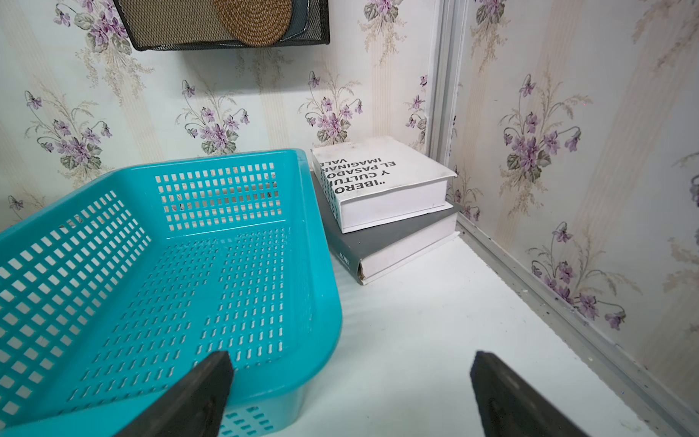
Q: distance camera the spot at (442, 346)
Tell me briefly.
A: The depth is 22.6 cm.
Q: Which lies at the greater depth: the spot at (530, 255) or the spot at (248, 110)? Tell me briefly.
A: It would be the spot at (248, 110).
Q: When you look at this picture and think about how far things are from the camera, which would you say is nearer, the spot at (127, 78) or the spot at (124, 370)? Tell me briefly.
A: It looks like the spot at (124, 370) is nearer.
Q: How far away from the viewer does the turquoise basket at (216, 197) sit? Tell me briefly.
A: 39.1 cm, roughly.
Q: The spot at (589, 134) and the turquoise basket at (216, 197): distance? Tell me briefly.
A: About 48.4 cm.
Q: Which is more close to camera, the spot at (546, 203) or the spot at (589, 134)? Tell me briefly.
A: The spot at (589, 134) is the nearer one.
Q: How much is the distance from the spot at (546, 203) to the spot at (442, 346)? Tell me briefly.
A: I'd say 25.0 cm.
